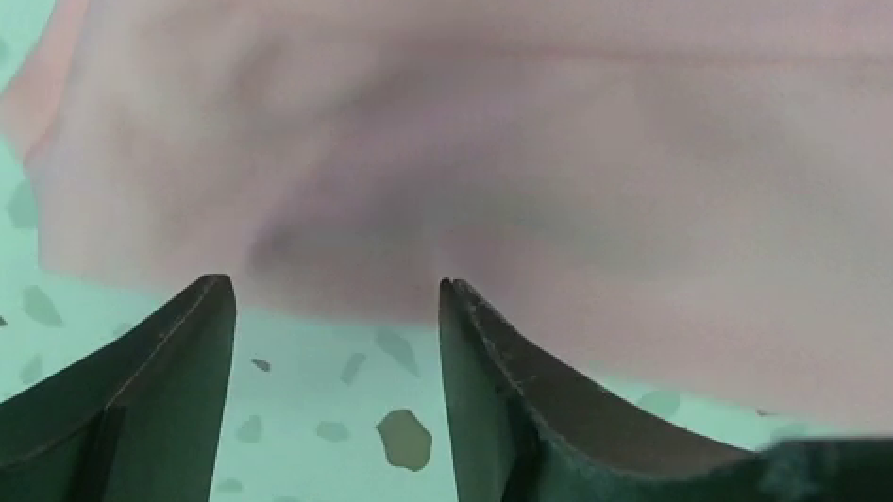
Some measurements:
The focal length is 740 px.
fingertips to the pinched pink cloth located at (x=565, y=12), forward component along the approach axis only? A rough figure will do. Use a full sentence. The approach depth from the fingertips to the pinched pink cloth is about 4 cm.
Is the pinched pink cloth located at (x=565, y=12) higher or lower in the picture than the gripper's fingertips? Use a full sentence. In the picture, the pinched pink cloth located at (x=565, y=12) appears higher than the gripper's fingertips.
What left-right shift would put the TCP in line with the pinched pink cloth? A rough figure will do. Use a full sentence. Laterally, the pinched pink cloth lies away from the gripper tips by 5 cm right.
